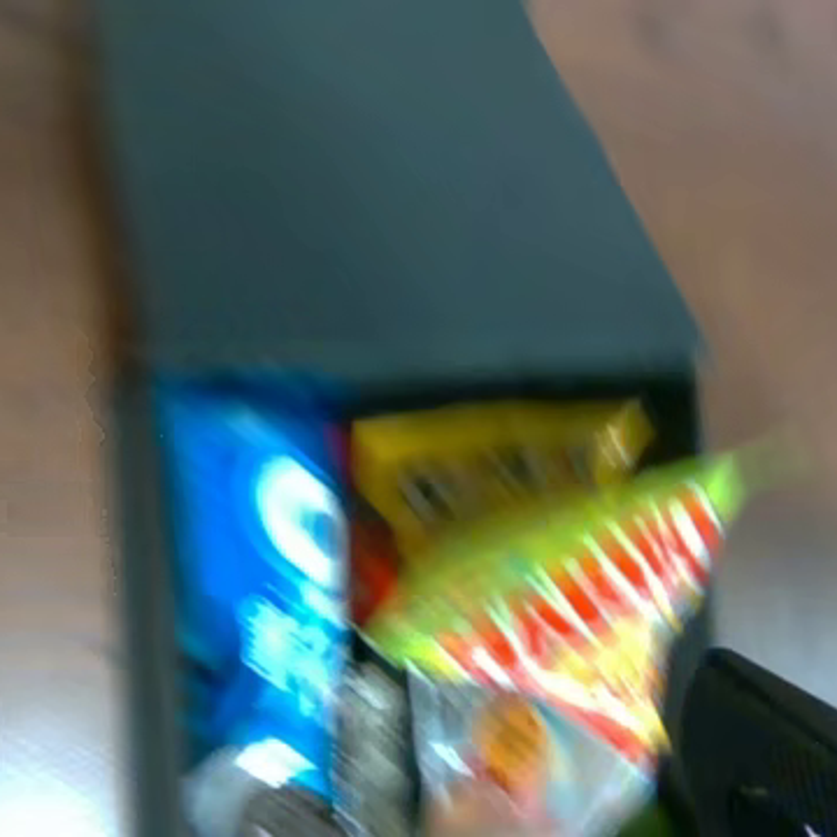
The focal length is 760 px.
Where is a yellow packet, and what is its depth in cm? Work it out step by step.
Location: (466, 461)
Edges: (363, 498), (620, 402)
Size in the image = √((620 − 363)² + (498 − 402)²) = 274 px
Actual size ≈ 10.4 cm
Depth = focal length × actual size ÷ size in the image = 760 × 10.4 ÷ 274 = 28.8 cm
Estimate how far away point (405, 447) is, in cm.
27.0
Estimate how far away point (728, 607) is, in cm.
38.8
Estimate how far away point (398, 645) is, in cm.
22.7
